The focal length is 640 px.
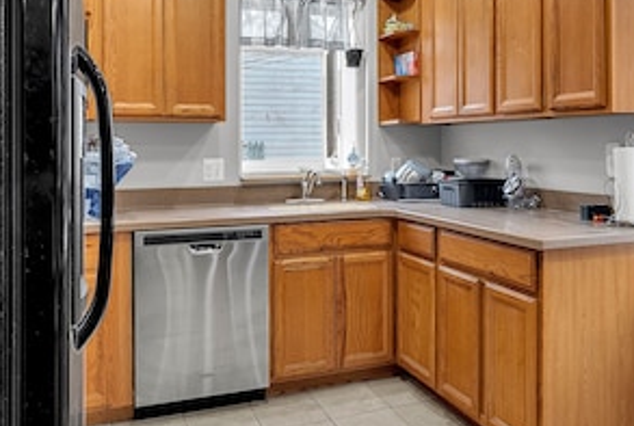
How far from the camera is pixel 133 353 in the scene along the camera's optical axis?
10.2 ft

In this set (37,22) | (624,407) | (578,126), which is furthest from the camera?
(578,126)

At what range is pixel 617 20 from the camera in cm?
230

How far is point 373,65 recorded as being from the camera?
4.06m

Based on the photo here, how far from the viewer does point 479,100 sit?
317cm

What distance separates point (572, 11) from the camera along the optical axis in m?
2.48

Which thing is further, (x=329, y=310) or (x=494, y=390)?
(x=329, y=310)

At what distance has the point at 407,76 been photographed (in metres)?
3.86

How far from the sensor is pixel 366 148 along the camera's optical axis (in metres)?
4.11

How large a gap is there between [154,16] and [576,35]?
2.05m

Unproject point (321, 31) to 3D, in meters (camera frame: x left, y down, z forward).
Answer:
(-0.04, -1.12, 3.93)

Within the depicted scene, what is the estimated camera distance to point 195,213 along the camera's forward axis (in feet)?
11.1

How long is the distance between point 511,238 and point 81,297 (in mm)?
1639

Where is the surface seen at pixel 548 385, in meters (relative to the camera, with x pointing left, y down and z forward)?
(-0.86, 0.63, 2.31)

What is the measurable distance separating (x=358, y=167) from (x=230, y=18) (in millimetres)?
1170

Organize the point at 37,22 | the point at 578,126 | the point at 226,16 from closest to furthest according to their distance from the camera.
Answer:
the point at 37,22
the point at 578,126
the point at 226,16

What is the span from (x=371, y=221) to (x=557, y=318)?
132 centimetres

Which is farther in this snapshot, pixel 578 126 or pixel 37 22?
pixel 578 126

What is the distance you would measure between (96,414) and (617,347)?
2.30 meters

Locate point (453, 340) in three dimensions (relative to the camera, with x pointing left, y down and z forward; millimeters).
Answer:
(-635, 583, 2923)

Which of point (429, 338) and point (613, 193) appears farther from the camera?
point (429, 338)

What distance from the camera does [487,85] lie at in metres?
3.09

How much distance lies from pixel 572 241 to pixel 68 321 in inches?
70.3
